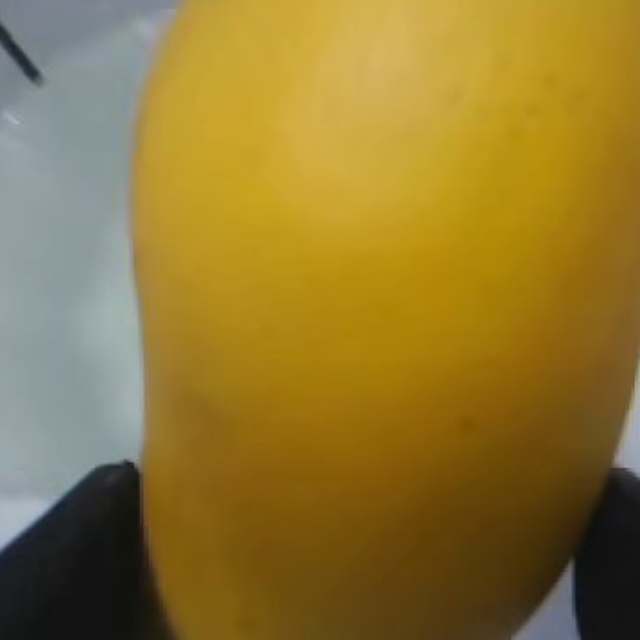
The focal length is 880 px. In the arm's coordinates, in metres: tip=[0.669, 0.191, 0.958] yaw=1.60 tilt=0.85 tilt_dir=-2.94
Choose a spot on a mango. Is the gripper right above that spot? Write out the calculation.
Mango: pixel (393, 253)
Spot straight below the gripper: (359, 553)
Error right in the image ≈ 0.012 m
Error up in the image ≈ 0.015 m
Image right, in the arm's axes = (cos(yaw), sin(yaw)) = (cos(1.60), sin(1.60)) = (-0.029, 1.000)
Image up, in the arm's axes = (-sin(yaw), cos(yaw)) = (-1.000, -0.029)
Move = error right * image right + error up * image up = 0.012 * (-0.029, 1.000) + 0.015 * (-1.000, -0.029) = (-0.015, 0.012) m
Target = tip + move = (0.669, 0.191) + (-0.015, 0.012) = (0.654, 0.203) m
Distance to move = sqrt((-0.015)^2 + 0.012^2) = 0.019 m
Lined up (within 0.02 m)? 0.019 < 0.02, so yes
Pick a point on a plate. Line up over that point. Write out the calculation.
Plate: pixel (36, 327)
Spot straight below the gripper: (359, 553)
Error right in the image ≈ -0.150 m
Error up in the image ≈ 0.113 m
Image right, in the arm's axes = (cos(yaw), sin(yaw)) = (cos(1.60), sin(1.60)) = (-0.029, 1.000)
Image up, in the arm's axes = (-sin(yaw), cos(yaw)) = (-1.000, -0.029)
Move = error right * image right + error up * image up = -0.150 * (-0.029, 1.000) + 0.113 * (-1.000, -0.029) = (-0.109, -0.153) m
Target = tip + move = (0.669, 0.191) + (-0.109, -0.153) = (0.560, 0.038) m
Distance to move = sqrt((-0.109)^2 + (-0.153)^2) = 0.188 m
Lined up before the move (within 0.02 m)? 0.188 >= 0.02, so no
